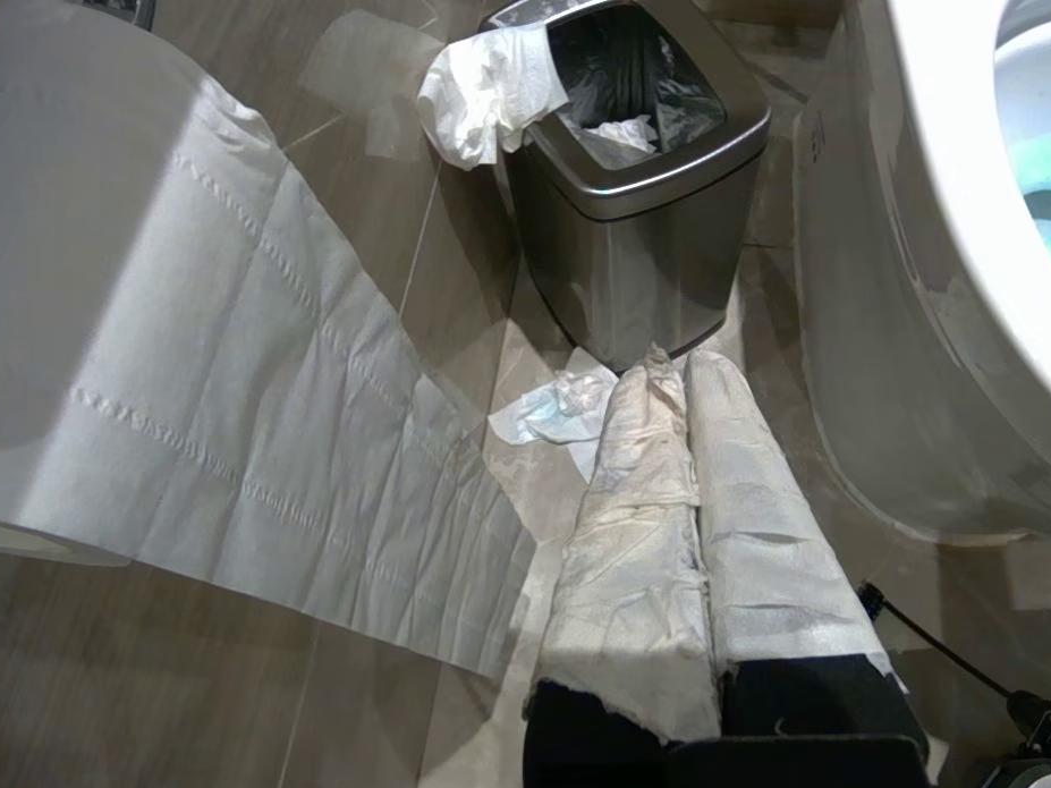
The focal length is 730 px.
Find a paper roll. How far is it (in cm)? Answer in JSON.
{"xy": [161, 404], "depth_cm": 15.3}
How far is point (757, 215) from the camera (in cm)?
93.2
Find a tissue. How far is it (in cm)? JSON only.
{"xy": [489, 86], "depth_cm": 57.2}
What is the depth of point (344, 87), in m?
0.441
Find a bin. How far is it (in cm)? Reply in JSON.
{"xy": [630, 217], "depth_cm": 57.2}
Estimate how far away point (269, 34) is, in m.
0.371
